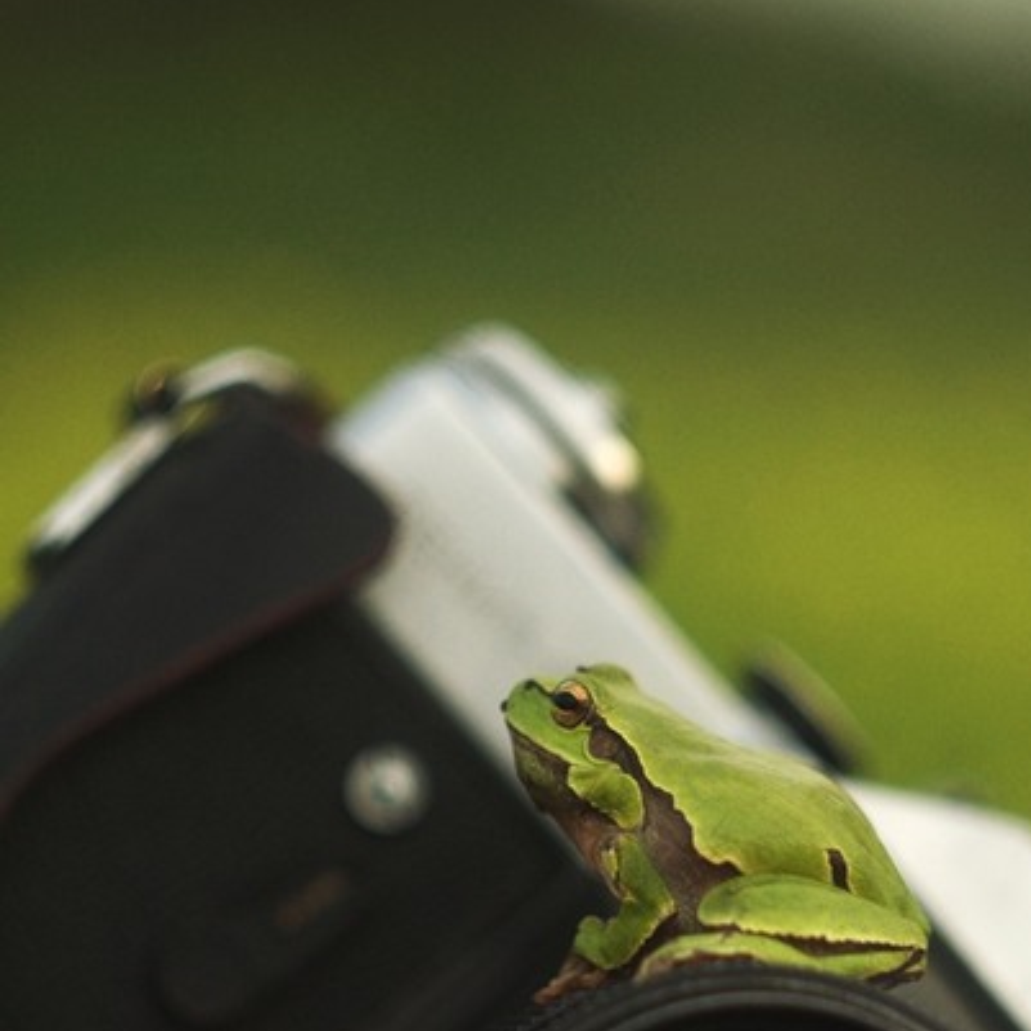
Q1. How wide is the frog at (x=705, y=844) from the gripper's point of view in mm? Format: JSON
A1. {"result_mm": 24}

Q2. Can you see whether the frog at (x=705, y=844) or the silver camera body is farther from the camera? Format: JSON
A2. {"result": "silver camera body"}

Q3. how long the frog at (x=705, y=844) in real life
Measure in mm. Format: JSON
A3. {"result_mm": 36}

